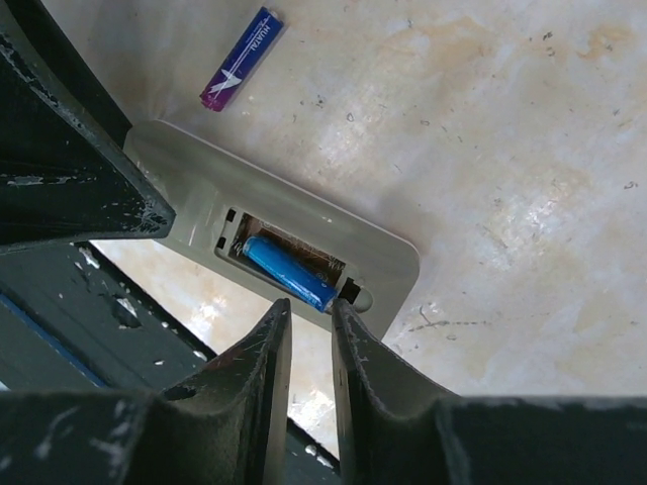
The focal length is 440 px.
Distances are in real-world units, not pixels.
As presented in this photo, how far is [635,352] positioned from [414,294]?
9.0cm

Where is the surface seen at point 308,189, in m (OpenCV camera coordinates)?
(-0.006, -0.022, 0.185)

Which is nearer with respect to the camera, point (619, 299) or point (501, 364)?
point (619, 299)

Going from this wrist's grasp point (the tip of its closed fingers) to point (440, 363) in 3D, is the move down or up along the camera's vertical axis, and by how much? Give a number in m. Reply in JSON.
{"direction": "down", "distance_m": 0.033}

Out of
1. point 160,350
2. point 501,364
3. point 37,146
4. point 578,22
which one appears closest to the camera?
point 37,146

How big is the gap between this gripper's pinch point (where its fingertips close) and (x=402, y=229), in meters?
0.055

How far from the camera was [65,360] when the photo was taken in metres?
0.242

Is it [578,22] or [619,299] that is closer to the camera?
[578,22]

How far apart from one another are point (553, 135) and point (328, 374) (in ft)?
0.464

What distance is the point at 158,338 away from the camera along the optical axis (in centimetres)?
22.9

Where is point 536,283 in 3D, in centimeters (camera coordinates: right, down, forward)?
(8.5, 1.6, 17.4)

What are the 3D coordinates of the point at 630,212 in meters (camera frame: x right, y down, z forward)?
(0.112, -0.011, 0.158)

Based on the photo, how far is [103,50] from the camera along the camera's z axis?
187mm

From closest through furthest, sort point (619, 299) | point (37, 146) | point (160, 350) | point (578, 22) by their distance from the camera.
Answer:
point (37, 146) → point (578, 22) → point (619, 299) → point (160, 350)

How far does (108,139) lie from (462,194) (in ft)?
0.412

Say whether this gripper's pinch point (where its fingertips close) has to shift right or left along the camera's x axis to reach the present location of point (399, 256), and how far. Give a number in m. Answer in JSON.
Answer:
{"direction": "right", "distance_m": 0.034}

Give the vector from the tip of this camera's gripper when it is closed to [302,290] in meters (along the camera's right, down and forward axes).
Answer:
(-0.004, -0.002, 0.025)

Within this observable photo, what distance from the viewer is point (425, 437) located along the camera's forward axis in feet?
0.117

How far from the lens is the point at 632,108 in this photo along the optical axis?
0.148 m

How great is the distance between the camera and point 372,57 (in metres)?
0.163

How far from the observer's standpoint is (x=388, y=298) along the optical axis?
173 millimetres

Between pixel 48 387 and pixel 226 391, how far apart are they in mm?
239

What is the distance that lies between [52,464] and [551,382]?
199 mm

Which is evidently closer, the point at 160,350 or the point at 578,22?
the point at 578,22

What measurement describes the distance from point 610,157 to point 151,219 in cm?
16.5

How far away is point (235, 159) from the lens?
17.9 cm

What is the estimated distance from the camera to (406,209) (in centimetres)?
17.7
